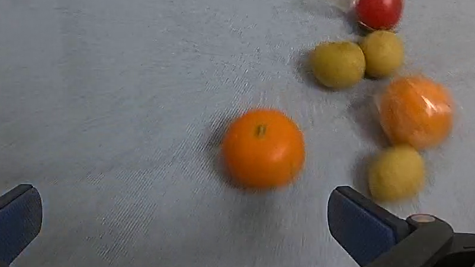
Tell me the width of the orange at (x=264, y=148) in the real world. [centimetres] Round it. 4 centimeters
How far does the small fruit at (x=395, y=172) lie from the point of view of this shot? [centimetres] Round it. 18 centimeters
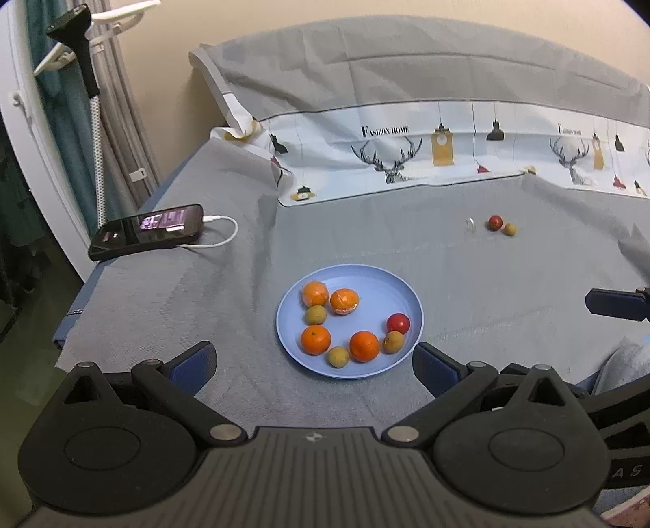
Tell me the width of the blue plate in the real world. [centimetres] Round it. 20 centimeters
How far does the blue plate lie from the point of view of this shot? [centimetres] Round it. 44 centimeters
